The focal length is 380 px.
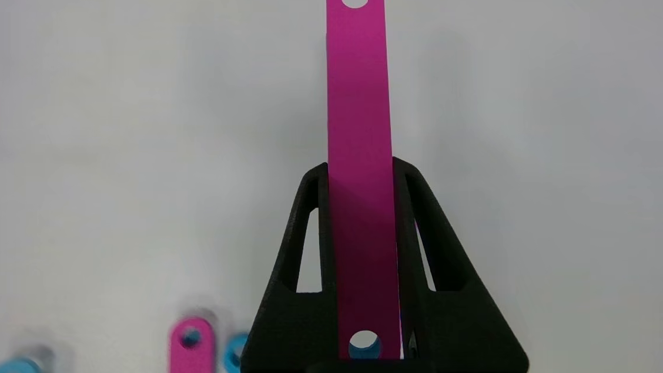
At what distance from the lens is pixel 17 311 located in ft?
0.59

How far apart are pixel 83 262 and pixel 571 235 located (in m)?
0.26

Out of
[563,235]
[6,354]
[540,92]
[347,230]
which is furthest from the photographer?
[540,92]

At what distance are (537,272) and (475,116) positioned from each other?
0.312 feet

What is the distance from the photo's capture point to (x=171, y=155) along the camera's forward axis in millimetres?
205

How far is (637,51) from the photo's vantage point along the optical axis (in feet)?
0.82

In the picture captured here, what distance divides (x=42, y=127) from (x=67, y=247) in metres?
0.07

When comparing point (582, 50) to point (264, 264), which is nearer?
point (264, 264)

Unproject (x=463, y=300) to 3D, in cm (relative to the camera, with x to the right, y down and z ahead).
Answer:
(2.9, 2.5, 8.2)

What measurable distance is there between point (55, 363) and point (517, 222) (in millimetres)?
246

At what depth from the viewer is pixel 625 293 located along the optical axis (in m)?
0.21

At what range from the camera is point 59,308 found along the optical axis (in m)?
0.18

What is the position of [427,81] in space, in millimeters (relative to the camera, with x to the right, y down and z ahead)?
(57, -62, 230)

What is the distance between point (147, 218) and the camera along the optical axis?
0.645 feet

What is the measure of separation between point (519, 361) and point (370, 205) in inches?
2.45

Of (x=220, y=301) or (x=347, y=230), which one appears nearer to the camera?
(x=347, y=230)

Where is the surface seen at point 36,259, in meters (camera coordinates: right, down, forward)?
(-0.146, 0.036, 0.187)

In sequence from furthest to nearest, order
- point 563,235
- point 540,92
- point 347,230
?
point 540,92 > point 563,235 > point 347,230

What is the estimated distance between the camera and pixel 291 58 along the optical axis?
8.85 inches

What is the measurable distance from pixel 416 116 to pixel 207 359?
0.553 ft

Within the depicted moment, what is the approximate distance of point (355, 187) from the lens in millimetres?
123

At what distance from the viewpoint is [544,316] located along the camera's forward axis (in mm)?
203

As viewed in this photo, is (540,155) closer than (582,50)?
Yes
